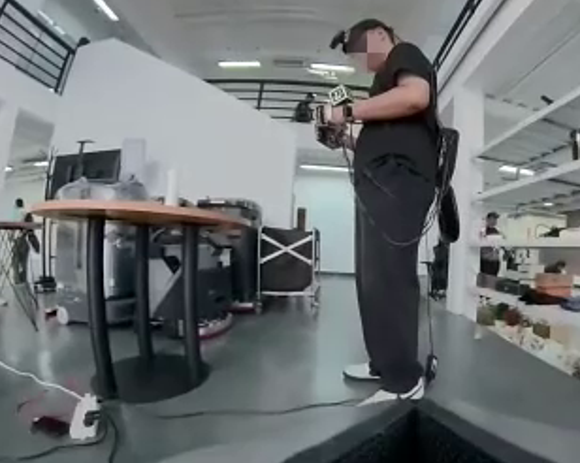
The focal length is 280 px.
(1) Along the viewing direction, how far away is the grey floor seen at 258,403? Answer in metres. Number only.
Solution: 1.09
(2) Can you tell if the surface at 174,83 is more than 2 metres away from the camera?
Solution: yes
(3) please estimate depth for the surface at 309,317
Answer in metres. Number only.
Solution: 2.54
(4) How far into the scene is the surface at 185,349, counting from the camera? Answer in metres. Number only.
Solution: 1.35
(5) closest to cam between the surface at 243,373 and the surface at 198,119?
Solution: surface at 243,373
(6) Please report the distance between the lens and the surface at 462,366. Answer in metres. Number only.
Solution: 1.20
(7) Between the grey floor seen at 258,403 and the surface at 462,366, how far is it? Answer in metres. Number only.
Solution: 1.03
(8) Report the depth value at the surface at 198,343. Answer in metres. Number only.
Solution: 1.37
